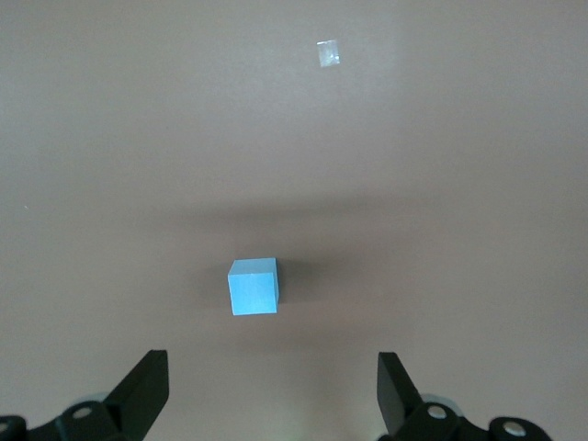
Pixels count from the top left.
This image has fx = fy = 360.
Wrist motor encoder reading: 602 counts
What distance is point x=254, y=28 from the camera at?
0.440 meters
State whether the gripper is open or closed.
Open
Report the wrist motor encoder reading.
602 counts
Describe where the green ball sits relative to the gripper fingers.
There is no green ball; the object just beyond the fingers is a light blue cube.
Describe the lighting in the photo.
Soft and somewhat dim, with diffuse shadows
